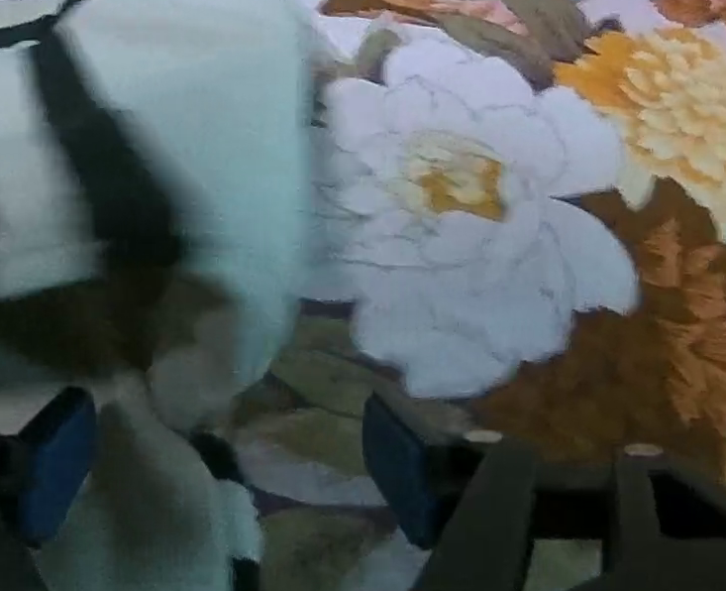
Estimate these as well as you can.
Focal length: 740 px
Measure the point at x=441, y=22 to the point at x=590, y=150, straight line. Report lengths in cm.

9.1

which is deeper the point at x=561, y=481 or the point at x=334, y=22

point at x=334, y=22

Which lies at the greater depth: the point at x=155, y=367 or the point at x=411, y=110?

point at x=411, y=110

Could you estimate how far the point at x=590, y=150 is from the camera, in cm?

25.2

From where this photo was taken, how far away is the point at x=630, y=221, in cm?

23.2

Please tell me the depth of the point at x=441, y=22 as seen from the camera. Report lengths in cm.

29.7

Calculate the distance from the point at x=155, y=367 to the point at x=561, y=481. Report lengths in cm.

11.1

